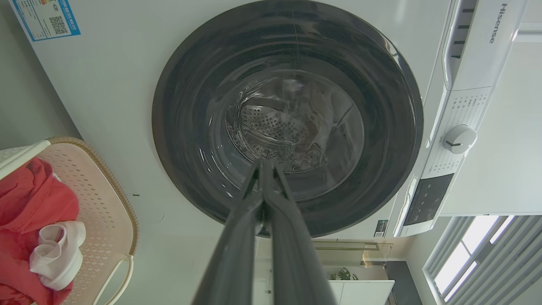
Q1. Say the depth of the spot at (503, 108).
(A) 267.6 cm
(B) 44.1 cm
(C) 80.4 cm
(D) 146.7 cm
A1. (B) 44.1 cm

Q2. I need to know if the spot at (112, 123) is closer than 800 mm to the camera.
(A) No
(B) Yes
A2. (B) Yes

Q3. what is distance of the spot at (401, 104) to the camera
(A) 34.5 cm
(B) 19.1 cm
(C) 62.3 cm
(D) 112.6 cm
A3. (A) 34.5 cm

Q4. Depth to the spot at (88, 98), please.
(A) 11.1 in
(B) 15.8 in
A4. (B) 15.8 in

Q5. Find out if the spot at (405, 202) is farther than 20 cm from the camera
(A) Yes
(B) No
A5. (A) Yes

